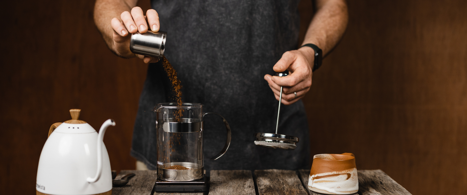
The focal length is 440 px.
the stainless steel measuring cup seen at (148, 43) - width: 0.05 m
